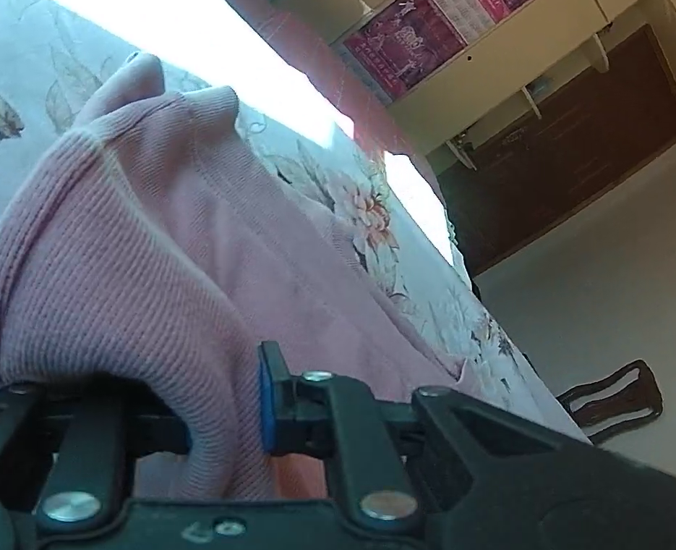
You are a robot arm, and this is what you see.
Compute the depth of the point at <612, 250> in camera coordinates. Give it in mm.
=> 3093 millimeters.
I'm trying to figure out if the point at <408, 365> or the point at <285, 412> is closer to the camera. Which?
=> The point at <285, 412>.
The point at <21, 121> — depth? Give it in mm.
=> 187 millimeters.
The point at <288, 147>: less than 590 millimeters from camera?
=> Yep.
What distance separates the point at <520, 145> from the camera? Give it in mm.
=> 3096 millimeters.
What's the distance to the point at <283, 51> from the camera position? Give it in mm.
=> 1439 millimeters.
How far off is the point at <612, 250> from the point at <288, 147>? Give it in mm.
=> 3238 millimeters.
